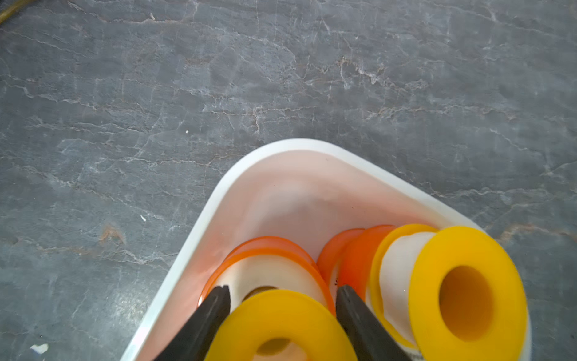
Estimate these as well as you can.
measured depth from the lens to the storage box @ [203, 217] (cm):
10
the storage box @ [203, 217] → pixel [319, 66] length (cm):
16
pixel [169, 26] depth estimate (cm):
18
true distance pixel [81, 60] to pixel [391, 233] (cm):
27
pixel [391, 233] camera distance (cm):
11
